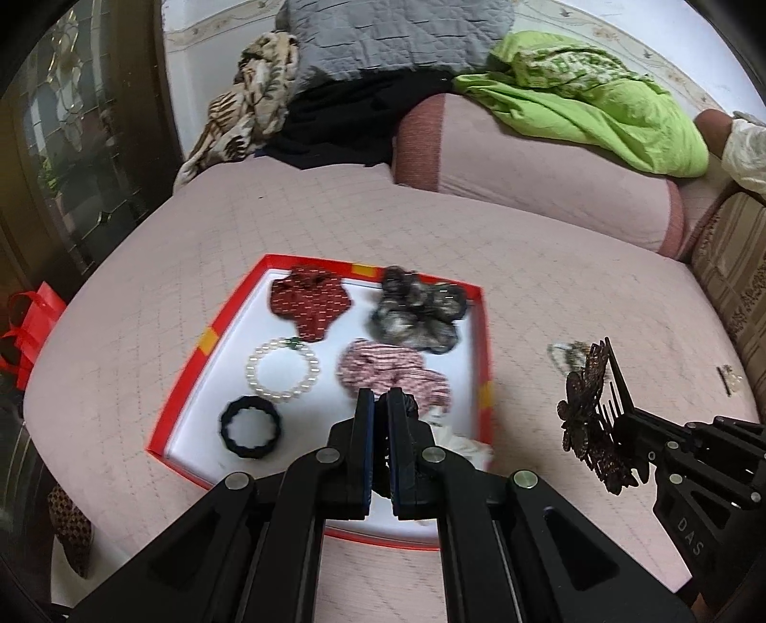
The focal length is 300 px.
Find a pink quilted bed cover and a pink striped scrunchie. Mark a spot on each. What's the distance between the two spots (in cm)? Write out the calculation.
Pink quilted bed cover: at (551, 268), depth ~ 39.5 cm
Pink striped scrunchie: at (390, 372), depth ~ 23.0 cm
Offset across the image ~ 28.2 cm
Depth offset = 39.5 - 23.0 = 16.5 cm
Distance = sqrt(offset across the image**2 + depth offset**2) = sqrt(28.2**2 + 16.5**2) = 32.7 cm
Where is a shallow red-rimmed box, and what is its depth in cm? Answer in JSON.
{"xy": [206, 341], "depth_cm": 25.1}
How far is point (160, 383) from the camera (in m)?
0.241
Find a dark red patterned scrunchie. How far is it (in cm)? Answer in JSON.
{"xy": [310, 298], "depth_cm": 28.0}
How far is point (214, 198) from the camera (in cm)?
51.5
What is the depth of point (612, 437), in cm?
11.6
